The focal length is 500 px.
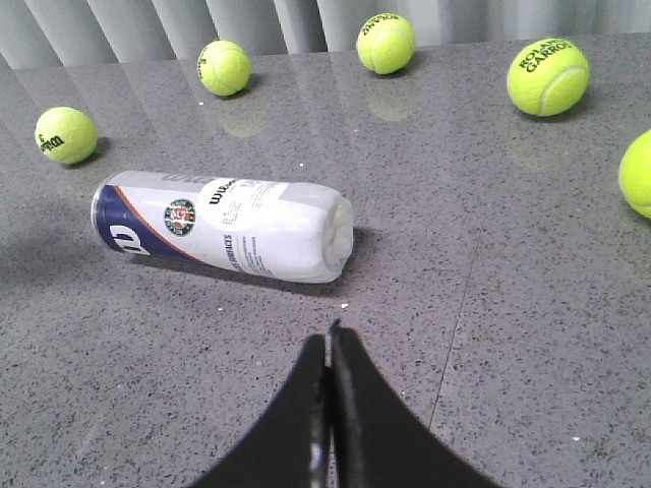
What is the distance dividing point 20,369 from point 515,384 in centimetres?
35.6

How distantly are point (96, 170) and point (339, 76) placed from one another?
327 millimetres

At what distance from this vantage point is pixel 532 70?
0.444m

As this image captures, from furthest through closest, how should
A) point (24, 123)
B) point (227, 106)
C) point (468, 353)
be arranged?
1. point (24, 123)
2. point (227, 106)
3. point (468, 353)

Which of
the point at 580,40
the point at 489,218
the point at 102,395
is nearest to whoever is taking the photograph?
the point at 102,395

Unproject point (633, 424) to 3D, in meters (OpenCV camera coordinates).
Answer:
(0.159, 0.098, 0.258)

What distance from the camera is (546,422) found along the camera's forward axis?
0.269 meters

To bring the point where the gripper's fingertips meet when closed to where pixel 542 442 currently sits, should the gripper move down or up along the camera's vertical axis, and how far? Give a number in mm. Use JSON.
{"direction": "down", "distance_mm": 77}

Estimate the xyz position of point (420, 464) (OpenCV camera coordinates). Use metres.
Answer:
(0.013, 0.030, 0.065)

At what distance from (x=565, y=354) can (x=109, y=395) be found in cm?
29.7

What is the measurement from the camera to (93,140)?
0.618m

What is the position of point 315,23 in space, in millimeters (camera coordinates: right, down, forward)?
(-9, -290, 700)

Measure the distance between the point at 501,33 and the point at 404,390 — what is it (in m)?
0.514

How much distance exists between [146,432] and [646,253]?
345 millimetres

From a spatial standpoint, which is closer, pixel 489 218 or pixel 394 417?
pixel 394 417

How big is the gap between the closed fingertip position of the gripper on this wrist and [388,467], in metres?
0.052

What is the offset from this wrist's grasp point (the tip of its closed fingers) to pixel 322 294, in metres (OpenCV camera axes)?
(-0.003, 0.015, 0.258)

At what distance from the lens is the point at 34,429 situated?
343 mm

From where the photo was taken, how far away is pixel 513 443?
0.265 m

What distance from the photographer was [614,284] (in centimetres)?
32.3

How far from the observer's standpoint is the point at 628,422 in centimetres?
25.9

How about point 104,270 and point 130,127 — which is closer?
point 104,270

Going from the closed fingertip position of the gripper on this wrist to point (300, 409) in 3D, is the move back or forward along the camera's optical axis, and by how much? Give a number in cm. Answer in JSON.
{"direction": "back", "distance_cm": 3.6}

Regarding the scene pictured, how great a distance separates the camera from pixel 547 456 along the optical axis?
256 mm

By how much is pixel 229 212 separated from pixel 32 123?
0.595m

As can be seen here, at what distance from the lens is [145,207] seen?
1.267 ft
